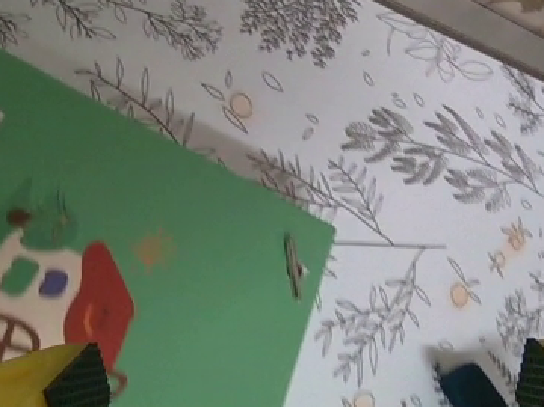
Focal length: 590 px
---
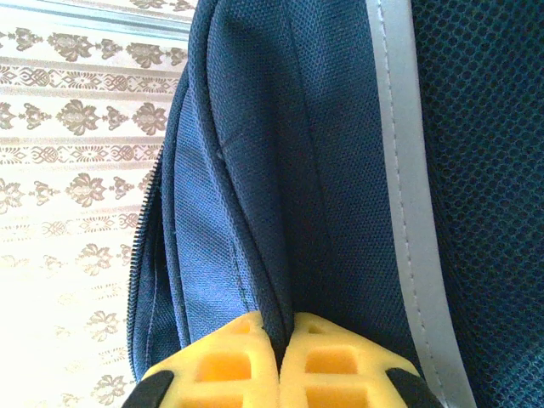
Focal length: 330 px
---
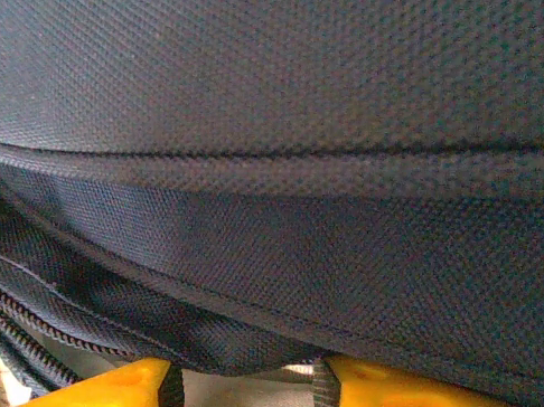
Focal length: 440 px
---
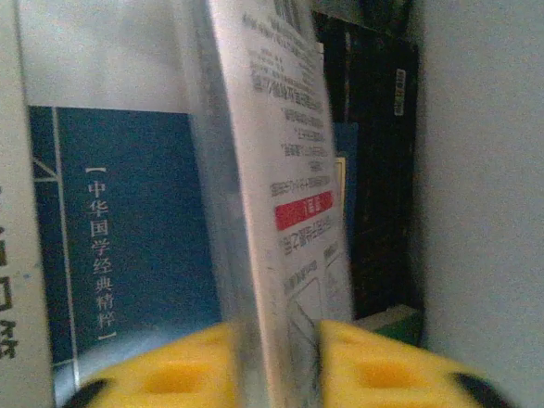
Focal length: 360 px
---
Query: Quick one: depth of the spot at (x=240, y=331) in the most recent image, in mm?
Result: ~82 millimetres
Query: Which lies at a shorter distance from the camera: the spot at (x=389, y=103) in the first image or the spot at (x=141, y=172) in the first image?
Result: the spot at (x=141, y=172) in the first image
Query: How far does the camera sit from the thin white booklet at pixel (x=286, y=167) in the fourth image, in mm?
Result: ~102 millimetres
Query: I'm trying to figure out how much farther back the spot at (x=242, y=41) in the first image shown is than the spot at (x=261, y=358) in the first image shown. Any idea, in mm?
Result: ~25 millimetres
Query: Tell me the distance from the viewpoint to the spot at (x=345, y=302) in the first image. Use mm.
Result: ~188 millimetres
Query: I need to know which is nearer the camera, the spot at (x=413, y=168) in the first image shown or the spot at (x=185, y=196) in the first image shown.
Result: the spot at (x=185, y=196) in the first image shown
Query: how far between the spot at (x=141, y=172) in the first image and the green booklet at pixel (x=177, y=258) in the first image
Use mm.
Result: ~22 millimetres
